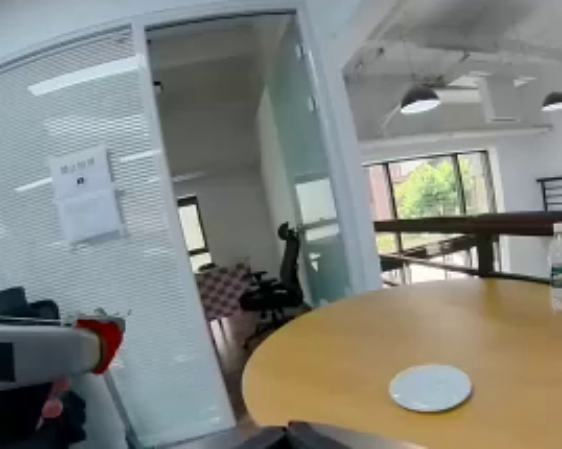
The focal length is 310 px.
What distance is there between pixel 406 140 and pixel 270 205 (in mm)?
2459

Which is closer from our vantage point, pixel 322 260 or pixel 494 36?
pixel 322 260

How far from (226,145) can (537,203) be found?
20.929 feet

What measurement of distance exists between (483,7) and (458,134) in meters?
2.209

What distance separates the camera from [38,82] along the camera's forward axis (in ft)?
4.829

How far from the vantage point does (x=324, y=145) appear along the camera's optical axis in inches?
71.36

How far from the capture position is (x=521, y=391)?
1.374 ft

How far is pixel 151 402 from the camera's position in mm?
1544

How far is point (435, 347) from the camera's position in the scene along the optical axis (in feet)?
2.171

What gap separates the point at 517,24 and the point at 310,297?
502.6 cm

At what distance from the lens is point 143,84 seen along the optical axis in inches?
63.09

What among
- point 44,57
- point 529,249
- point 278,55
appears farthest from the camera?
point 529,249

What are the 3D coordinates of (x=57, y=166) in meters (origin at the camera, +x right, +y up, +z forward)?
(-1.175, 0.335, 1.493)

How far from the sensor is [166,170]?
1.627 meters

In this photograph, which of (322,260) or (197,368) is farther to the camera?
(322,260)

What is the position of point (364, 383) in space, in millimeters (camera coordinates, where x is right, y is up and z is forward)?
(175, -330, 595)

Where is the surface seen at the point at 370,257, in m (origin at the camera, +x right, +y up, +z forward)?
(0.521, -0.188, 1.783)

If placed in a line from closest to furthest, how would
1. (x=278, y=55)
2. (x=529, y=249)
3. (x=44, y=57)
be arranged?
(x=44, y=57)
(x=278, y=55)
(x=529, y=249)

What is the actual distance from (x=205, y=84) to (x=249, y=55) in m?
0.756

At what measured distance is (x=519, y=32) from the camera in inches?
154.65

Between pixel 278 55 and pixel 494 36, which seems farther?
pixel 494 36

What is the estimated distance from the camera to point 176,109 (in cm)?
426.0

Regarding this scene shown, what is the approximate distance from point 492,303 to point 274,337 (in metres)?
0.692
